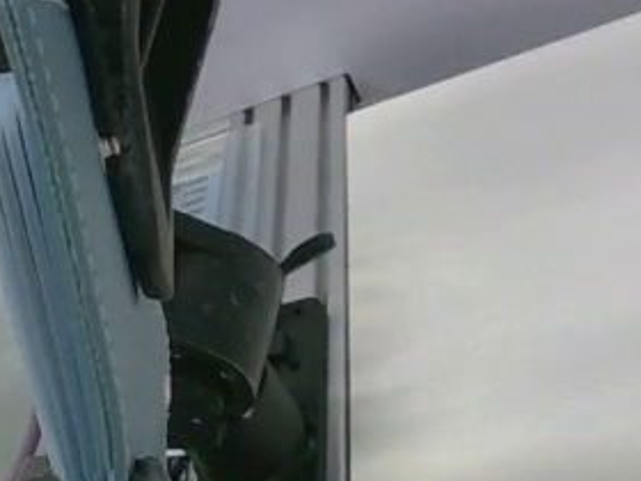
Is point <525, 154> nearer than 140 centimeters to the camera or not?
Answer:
yes
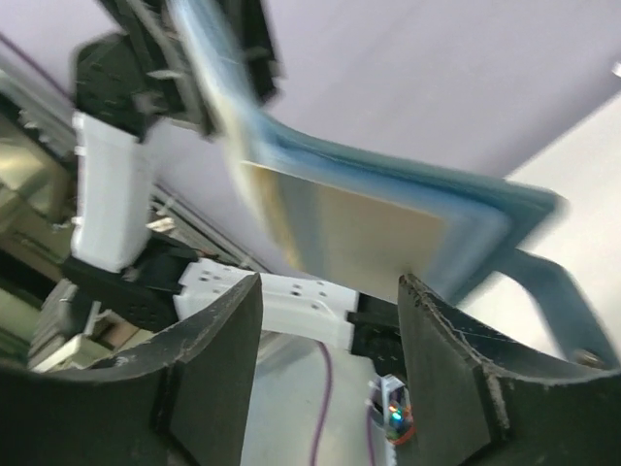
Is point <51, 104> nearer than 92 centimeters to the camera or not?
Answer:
yes
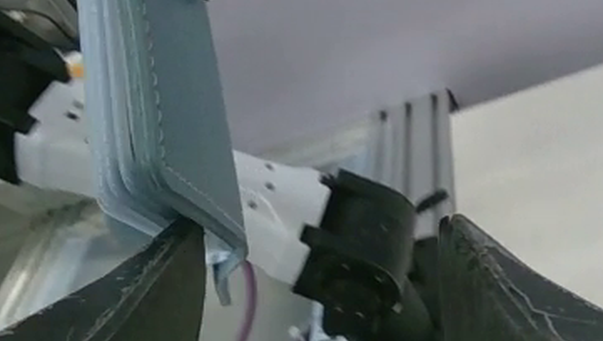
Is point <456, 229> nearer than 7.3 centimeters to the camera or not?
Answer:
no
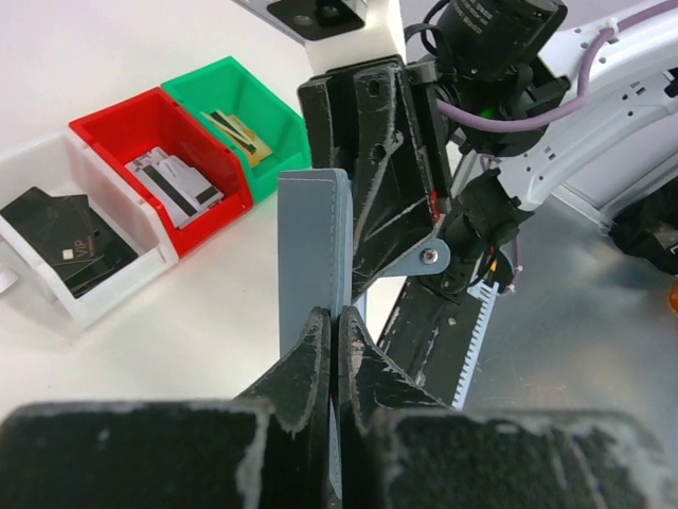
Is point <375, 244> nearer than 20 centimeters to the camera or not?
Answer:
no
